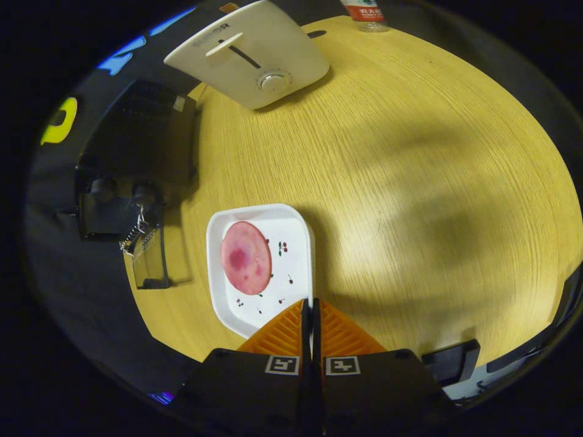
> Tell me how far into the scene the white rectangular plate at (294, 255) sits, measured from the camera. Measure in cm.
17 centimetres.
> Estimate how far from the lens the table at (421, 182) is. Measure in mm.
127 millimetres.
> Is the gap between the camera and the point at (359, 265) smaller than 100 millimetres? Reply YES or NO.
NO.
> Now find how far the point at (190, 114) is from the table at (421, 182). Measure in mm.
411 millimetres.
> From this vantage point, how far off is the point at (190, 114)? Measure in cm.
30 centimetres.
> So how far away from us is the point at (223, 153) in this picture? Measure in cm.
26 centimetres.
